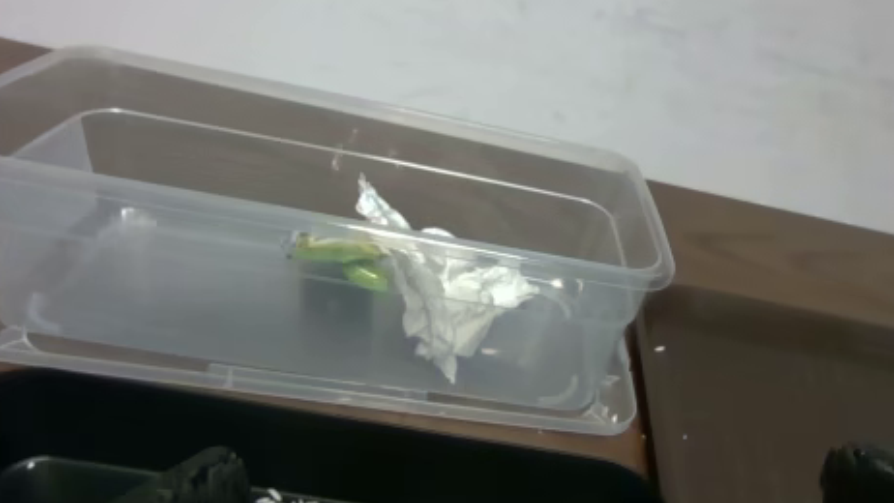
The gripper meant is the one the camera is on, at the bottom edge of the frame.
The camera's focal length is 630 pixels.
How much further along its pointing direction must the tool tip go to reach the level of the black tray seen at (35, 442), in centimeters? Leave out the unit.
11.8
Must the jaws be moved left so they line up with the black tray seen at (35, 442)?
yes
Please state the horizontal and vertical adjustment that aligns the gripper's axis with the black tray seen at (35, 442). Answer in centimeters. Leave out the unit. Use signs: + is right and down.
-19.7, 10.2
